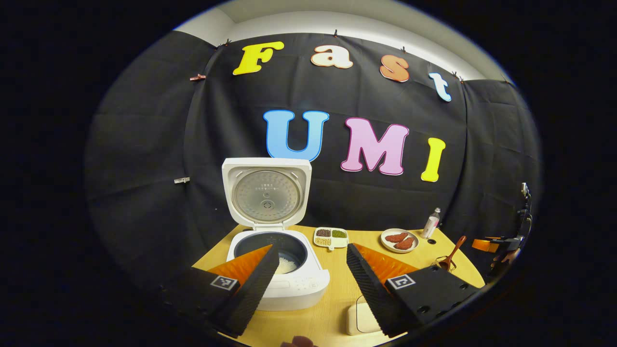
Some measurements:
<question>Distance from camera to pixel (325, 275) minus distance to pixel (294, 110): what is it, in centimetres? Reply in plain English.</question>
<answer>Something like -44.7 centimeters.</answer>
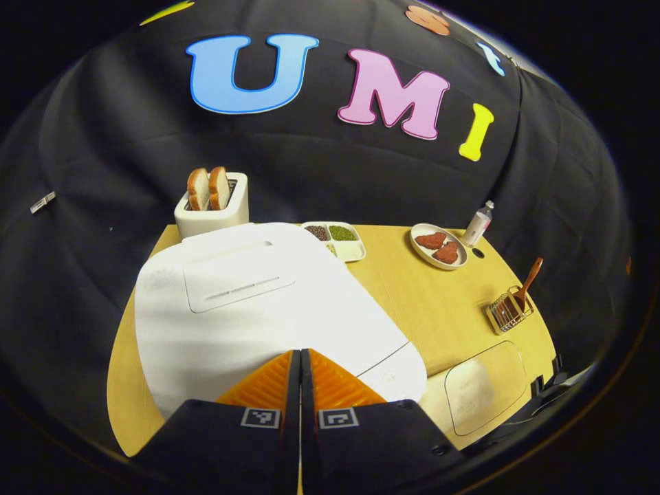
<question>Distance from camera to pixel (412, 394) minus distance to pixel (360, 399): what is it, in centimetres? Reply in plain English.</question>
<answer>Something like 4.7 centimeters.</answer>
